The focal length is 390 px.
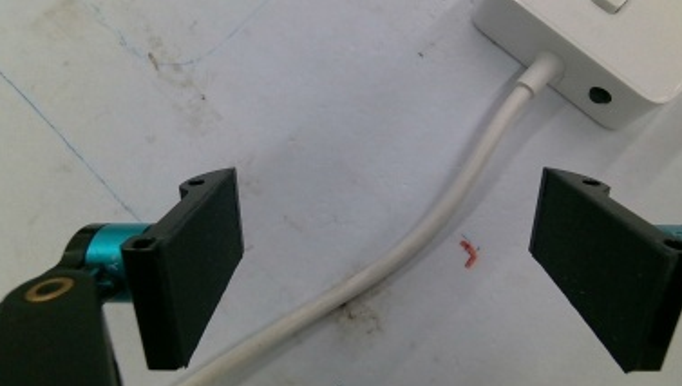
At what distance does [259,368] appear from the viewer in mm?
164

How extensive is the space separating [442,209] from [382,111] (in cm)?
5.2

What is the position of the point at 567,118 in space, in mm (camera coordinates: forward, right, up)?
(171, 101, 33)

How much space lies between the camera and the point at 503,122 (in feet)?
0.531

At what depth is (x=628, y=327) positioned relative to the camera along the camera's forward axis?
0.072m

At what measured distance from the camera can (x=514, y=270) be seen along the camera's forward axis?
162 mm

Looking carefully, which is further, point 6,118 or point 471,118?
point 6,118

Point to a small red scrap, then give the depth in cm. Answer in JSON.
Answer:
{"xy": [469, 250], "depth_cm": 16.5}

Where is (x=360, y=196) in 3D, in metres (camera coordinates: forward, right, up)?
(0.174, 0.009, -0.002)

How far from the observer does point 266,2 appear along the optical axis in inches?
7.66

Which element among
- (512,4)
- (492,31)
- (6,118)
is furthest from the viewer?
(6,118)

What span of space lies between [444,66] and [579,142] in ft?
0.227

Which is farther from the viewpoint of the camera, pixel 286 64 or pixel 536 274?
pixel 286 64

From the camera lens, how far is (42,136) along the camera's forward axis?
0.630 ft

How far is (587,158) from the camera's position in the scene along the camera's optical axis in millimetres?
168

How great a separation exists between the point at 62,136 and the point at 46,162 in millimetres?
14

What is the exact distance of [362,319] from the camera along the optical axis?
0.164 metres

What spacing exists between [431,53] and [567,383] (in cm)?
15.2
